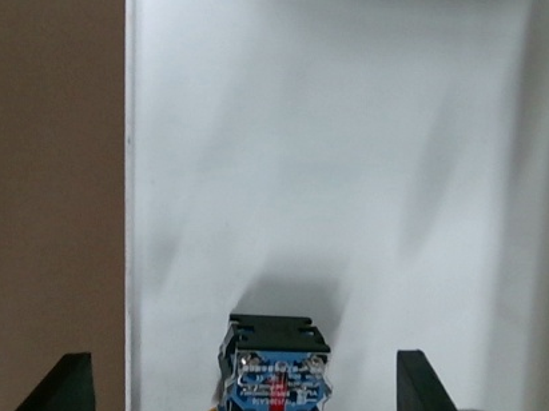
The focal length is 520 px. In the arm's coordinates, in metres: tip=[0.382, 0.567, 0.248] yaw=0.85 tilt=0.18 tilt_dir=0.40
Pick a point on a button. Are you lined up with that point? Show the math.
Button: pixel (271, 383)
Spot straight below the gripper: (242, 352)
Error right in the picture ≈ 0.009 m
Error up in the picture ≈ -0.011 m
Picture right, in the arm's axes = (cos(yaw), sin(yaw)) = (cos(0.85), sin(0.85)) = (0.660, 0.751)
Picture up, in the arm's axes = (-sin(yaw), cos(yaw)) = (-0.751, 0.660)
Move = error right × picture right + error up × picture up = 0.009 × (0.660, 0.751) + (-0.011) × (-0.751, 0.660) = (0.014, -0.001) m
Target = tip + move = (0.382, 0.567) + (0.014, -0.001) = (0.396, 0.566) m
Length of the move = √(0.014² + (-0.001)²) = 0.014 m
Lined up (within 0.02 m)? 0.014 < 0.02, so yes
